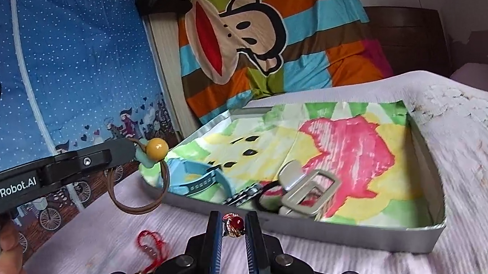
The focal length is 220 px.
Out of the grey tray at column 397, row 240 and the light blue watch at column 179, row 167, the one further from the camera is the light blue watch.
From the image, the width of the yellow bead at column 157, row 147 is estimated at 0.018 meters.
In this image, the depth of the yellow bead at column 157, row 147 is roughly 0.167 meters.
